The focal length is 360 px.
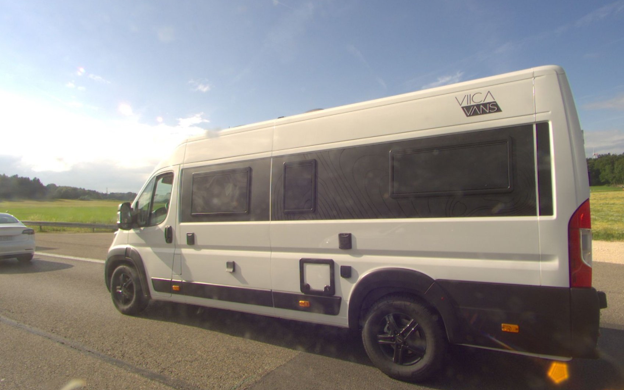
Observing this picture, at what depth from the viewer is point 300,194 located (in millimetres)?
3731

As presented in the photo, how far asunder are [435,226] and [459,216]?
200mm

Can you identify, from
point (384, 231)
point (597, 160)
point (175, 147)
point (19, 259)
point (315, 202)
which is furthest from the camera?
point (19, 259)

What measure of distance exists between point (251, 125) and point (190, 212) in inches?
53.1

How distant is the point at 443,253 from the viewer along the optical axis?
2.96 metres

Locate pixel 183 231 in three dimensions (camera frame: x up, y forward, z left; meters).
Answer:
(-0.44, 4.48, 1.62)

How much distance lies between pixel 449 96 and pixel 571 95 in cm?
83

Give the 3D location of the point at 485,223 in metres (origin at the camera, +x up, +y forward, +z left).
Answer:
(-0.22, 2.82, -1.34)

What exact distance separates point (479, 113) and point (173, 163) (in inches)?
144

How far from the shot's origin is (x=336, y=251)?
342 centimetres

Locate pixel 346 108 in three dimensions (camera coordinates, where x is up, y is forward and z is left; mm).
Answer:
(817, 3604, -341)

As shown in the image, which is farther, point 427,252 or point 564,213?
point 427,252

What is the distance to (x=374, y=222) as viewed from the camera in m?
3.24

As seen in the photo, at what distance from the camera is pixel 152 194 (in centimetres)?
490

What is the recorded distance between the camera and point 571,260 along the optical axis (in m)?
2.55

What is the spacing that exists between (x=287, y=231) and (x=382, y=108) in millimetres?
1477

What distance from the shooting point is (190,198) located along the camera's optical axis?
4.53m

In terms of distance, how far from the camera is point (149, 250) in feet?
15.8

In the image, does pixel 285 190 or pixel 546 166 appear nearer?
pixel 546 166

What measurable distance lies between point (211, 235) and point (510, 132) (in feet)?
10.4

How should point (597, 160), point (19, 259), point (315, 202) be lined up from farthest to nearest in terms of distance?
point (19, 259) > point (315, 202) > point (597, 160)

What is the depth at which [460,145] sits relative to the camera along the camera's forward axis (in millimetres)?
2952
